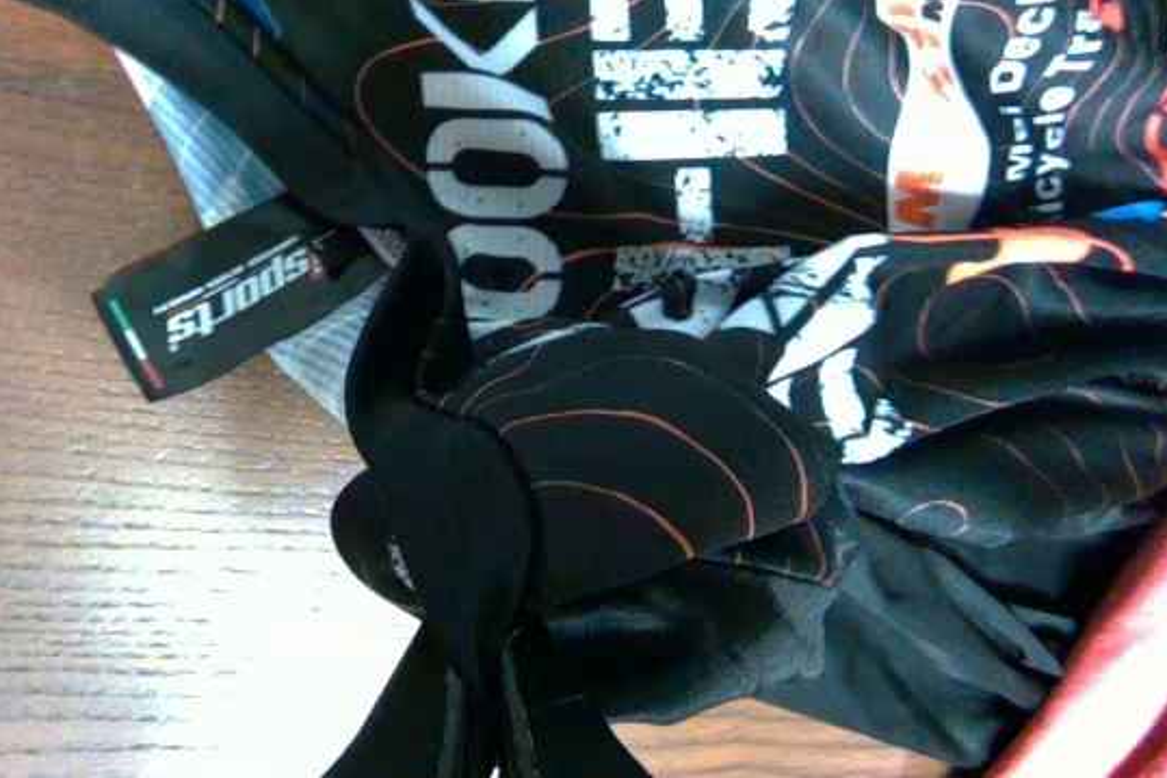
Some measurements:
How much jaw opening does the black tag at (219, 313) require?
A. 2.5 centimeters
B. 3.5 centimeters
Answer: A.
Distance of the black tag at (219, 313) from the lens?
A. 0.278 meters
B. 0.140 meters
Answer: B.
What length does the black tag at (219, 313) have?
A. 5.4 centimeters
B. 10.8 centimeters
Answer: A.
